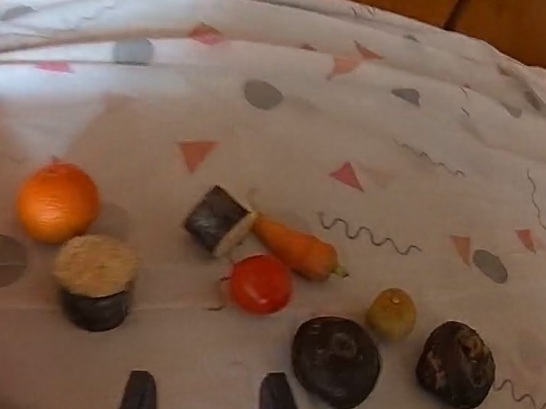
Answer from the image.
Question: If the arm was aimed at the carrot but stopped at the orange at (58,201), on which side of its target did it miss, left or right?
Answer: left

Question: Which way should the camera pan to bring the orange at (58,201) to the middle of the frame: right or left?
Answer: left

